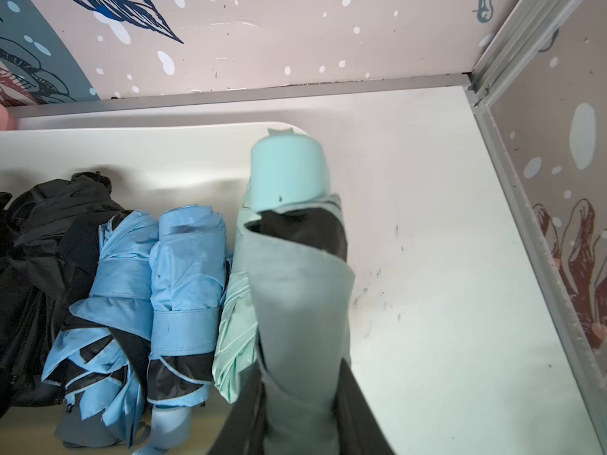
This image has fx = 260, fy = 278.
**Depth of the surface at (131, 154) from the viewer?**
261 mm from the camera.

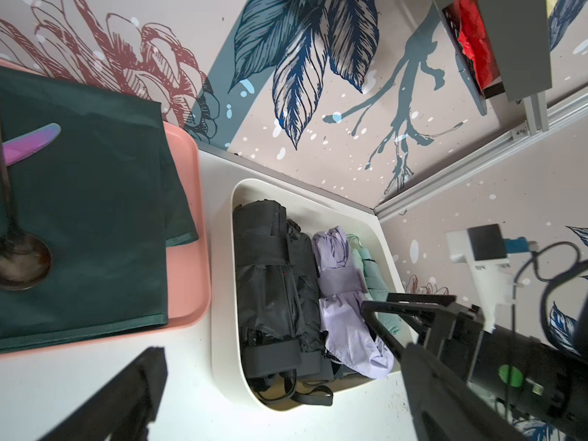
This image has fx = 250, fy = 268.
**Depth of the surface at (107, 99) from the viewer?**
291 mm from the camera.

